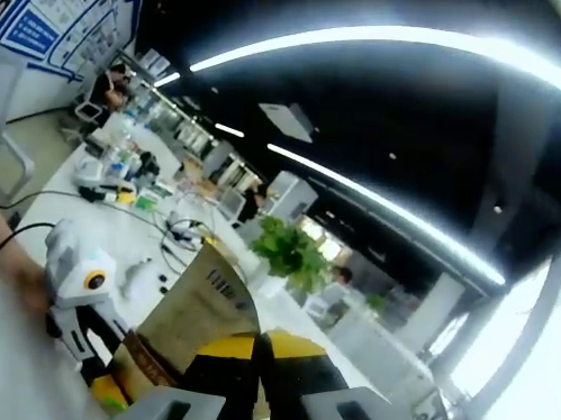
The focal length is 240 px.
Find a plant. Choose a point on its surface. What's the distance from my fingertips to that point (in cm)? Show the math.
Where the fingertips would meet: pixel (278, 321), depth ≈ 12.8 cm
Plant: pixel (292, 255), depth ≈ 87.6 cm
Forward = object depth - fingertip depth = 87.6 - 12.8 = 74.8 cm
Right of the fingertips ≈ 11.5 cm
Down from the fingertips ≈ 6.0 cm
Straight-line distance = √(forward² + right² + down²) = √(74.8² + 11.5² + 6.0²) = 75.9 cm
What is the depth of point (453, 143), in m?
1.833
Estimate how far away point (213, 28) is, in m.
2.813
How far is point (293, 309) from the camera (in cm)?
107.5
